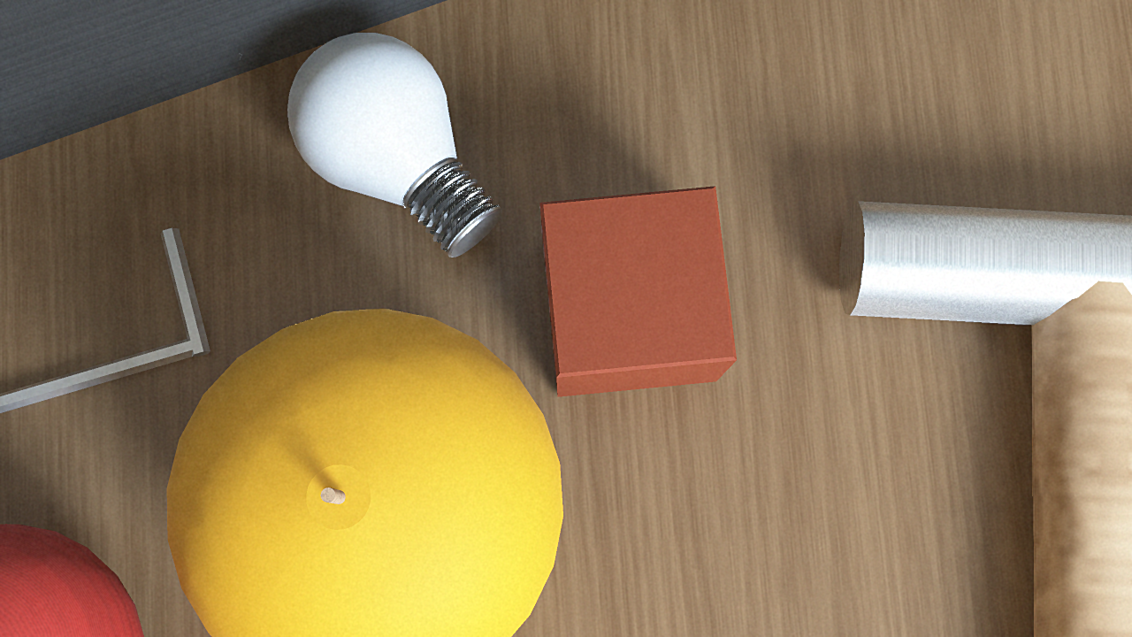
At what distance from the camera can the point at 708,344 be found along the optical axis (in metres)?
0.268

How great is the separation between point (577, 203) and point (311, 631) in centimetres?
10.4

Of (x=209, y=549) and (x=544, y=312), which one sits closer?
(x=209, y=549)

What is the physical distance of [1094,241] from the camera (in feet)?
0.933

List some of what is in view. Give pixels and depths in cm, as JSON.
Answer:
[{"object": "cube", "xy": [637, 291], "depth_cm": 27.0}]

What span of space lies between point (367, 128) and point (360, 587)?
0.343 ft

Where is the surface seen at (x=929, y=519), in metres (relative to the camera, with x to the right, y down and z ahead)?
(0.086, 0.047, 0.299)

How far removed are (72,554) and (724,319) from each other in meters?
0.145

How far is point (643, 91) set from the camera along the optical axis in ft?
1.042

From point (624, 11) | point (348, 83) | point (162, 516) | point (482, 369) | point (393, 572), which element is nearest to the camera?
point (393, 572)

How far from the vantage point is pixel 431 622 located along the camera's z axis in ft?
0.760

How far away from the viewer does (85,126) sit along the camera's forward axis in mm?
314

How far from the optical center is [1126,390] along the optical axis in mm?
279

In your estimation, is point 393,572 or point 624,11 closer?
point 393,572

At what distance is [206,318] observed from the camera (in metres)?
0.307

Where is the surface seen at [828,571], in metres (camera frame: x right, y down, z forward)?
(0.061, 0.059, 0.297)

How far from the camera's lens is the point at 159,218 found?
0.312 metres

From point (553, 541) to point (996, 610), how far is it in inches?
4.47
